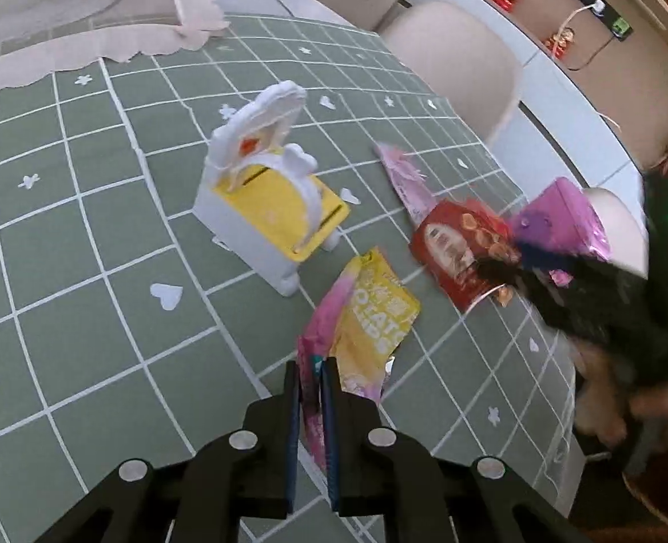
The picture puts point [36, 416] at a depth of 3.7 inches.
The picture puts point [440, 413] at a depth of 7.7 inches.
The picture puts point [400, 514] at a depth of 2.0 inches.
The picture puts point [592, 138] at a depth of 30.7 inches.
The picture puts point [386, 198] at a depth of 10.4 inches.
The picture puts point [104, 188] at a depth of 6.1 inches.
